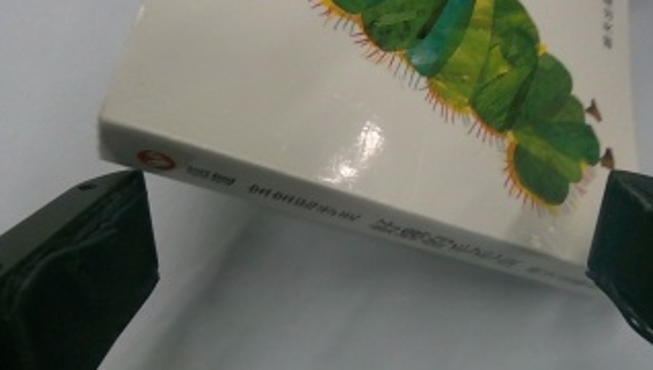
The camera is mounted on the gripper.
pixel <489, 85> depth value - 10.1 centimeters.
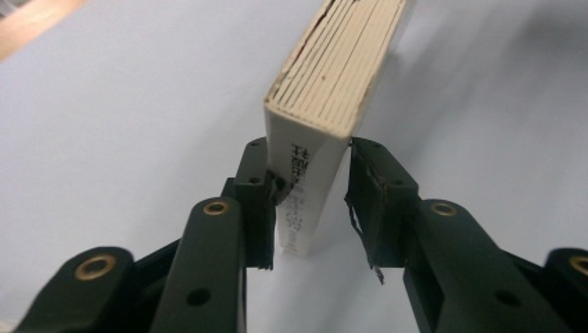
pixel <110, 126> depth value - 22.4 centimeters.
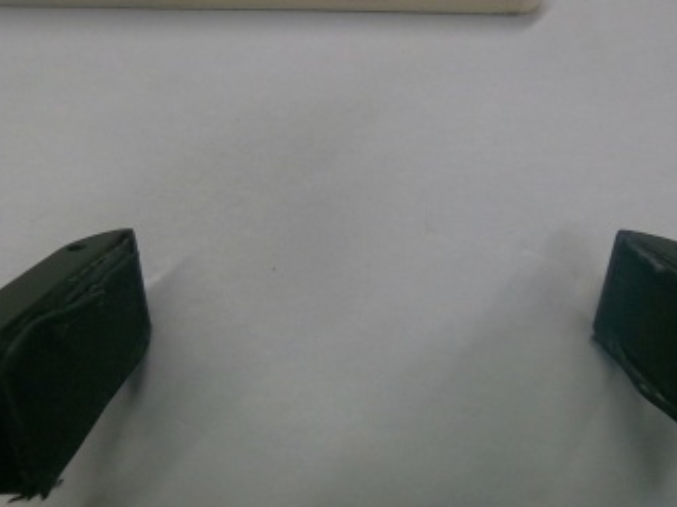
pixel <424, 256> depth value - 10.0 centimeters.
